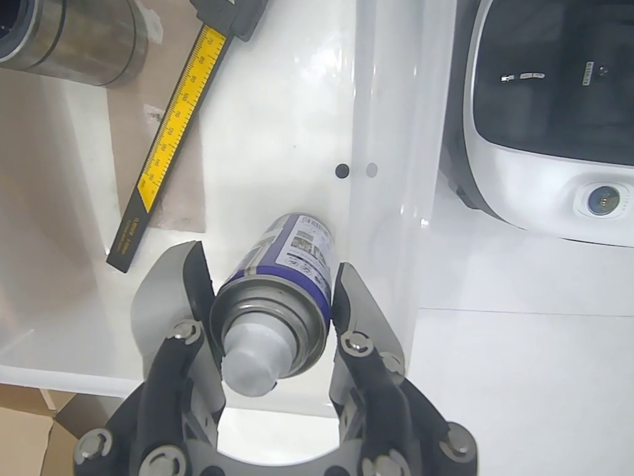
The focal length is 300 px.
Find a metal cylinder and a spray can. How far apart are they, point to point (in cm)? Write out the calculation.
Metal cylinder: at (22, 5), depth ≈ 9.5 cm
Spray can: at (270, 313), depth ≈ 10.3 cm
Gap in the image plane ≈ 13.9 cm
Depth gap = 10.3 - 9.5 = 0.8 cm
Distance = sqrt(gap in the image plane^2 + depth gap^2) = sqrt(13.9^2 + 0.8^2) = 13.9 cm
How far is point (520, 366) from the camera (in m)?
0.985
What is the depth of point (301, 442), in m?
0.257
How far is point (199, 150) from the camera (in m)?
0.178
